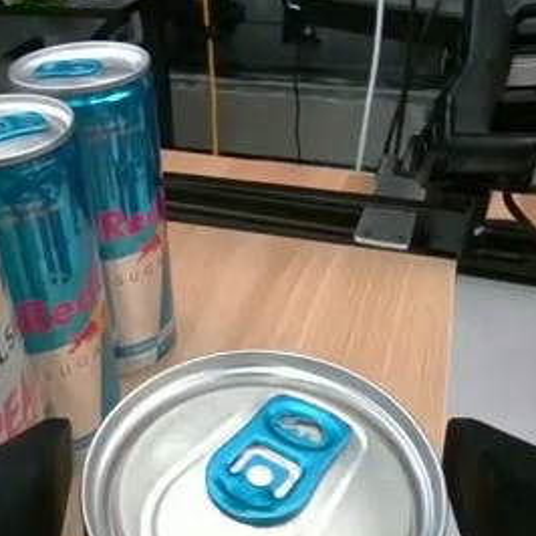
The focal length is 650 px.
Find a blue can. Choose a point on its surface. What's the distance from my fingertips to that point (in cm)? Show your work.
Where the fingertips would meet: at (253, 444), depth ≈ 11.0 cm
Blue can: at (91, 73), depth ≈ 22.7 cm
Forward = object depth - fingertip depth = 22.7 - 11.0 = 11.7 cm
Right of the fingertips ≈ -4.6 cm
Down from the fingertips ≈ -10.9 cm
Straight-line distance = sqrt(forward^2 + right^2 + down^2) = sqrt(11.7^2 + (-4.6)^2 + (-10.9)^2) = 16.6 cm
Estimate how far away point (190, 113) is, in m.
2.889
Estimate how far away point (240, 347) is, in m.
0.311
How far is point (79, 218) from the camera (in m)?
0.205
